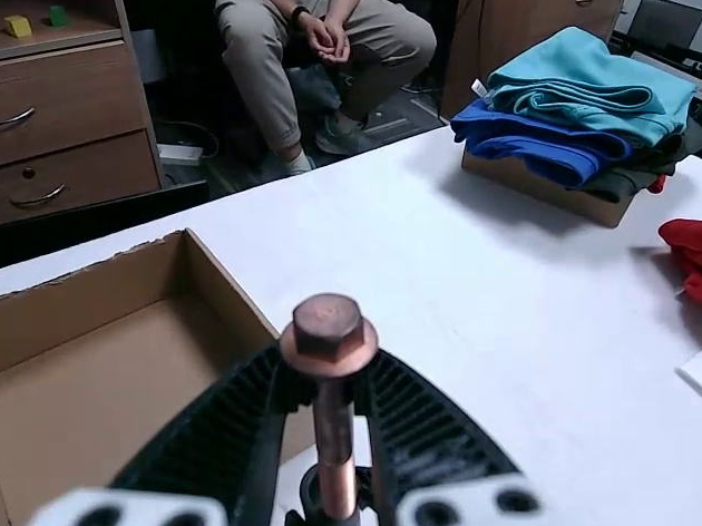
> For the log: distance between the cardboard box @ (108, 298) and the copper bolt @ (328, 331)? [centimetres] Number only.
24.7
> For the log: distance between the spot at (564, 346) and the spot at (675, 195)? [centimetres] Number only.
22.0
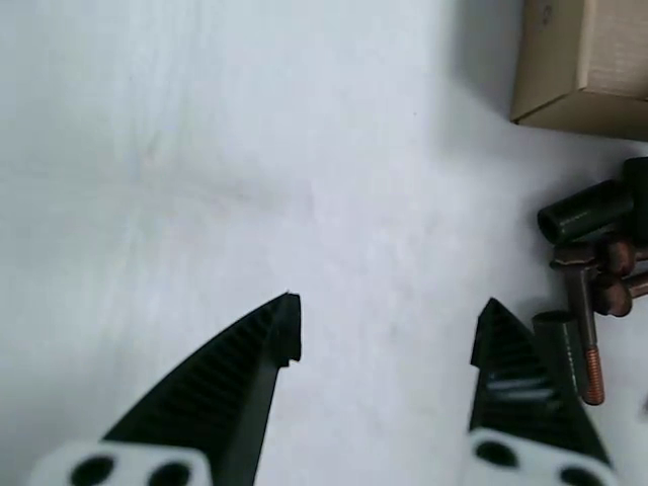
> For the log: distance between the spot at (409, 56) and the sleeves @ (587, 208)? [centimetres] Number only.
10.0
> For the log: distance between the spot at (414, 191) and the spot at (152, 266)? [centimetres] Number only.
12.2
